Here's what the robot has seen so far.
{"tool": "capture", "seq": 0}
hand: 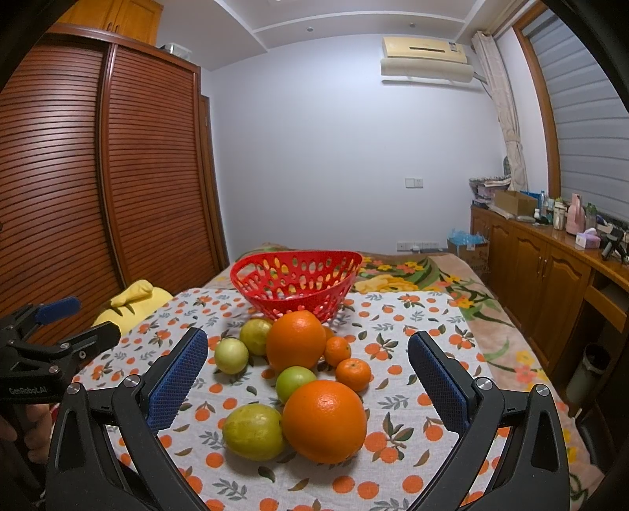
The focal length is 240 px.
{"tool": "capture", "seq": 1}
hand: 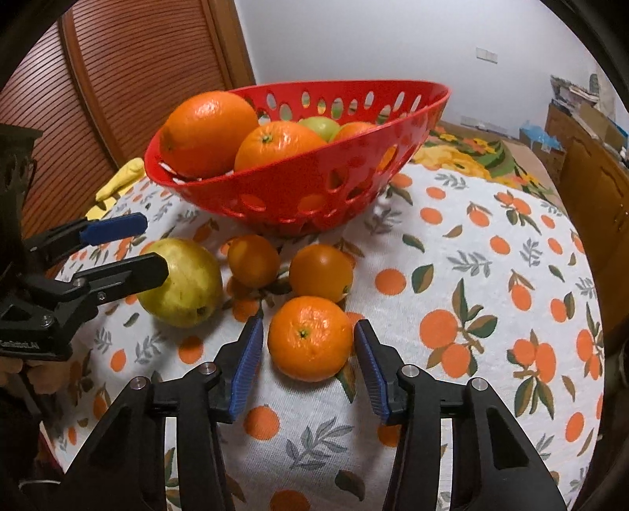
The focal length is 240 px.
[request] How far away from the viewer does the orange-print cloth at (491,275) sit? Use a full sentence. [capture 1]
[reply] In camera coordinates, the orange-print cloth at (491,275) has a depth of 0.137 m.
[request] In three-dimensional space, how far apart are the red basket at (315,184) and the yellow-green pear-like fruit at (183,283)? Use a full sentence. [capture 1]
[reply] distance from the red basket at (315,184) to the yellow-green pear-like fruit at (183,283) is roughly 0.088 m
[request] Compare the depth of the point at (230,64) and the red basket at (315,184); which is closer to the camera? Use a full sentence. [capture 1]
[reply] Checking the point at (230,64) against the red basket at (315,184), the one with less depth is the red basket at (315,184).
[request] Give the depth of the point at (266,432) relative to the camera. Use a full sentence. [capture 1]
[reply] From where the picture was taken, the point at (266,432) is about 0.105 m away.
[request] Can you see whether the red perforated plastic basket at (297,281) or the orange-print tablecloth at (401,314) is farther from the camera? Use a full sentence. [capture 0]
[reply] Comparing the orange-print tablecloth at (401,314) and the red perforated plastic basket at (297,281), the more distant object is the red perforated plastic basket.
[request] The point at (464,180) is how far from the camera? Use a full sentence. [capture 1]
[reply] The distance between the lens and the point at (464,180) is 0.207 m.
